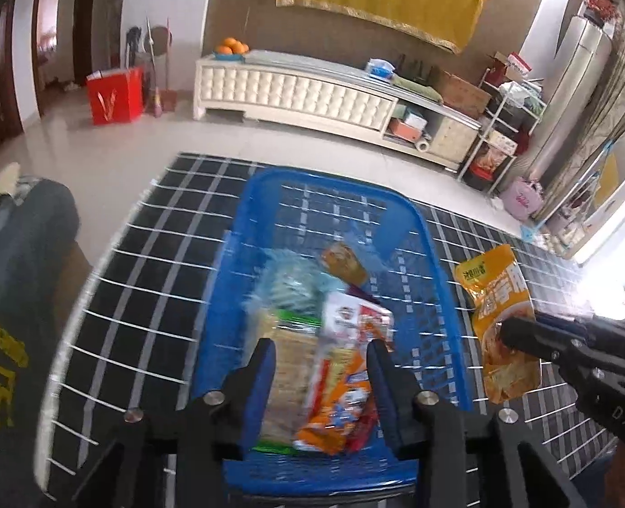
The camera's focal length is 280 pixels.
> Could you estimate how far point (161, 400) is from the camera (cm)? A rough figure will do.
approximately 21 centimeters
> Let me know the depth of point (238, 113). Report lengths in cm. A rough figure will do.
approximately 157 centimeters
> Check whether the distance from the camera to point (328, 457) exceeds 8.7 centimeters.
yes
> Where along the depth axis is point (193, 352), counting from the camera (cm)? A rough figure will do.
approximately 25 centimeters
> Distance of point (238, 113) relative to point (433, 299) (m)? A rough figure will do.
approximately 1.74 meters
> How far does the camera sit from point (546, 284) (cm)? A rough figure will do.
approximately 48 centimeters
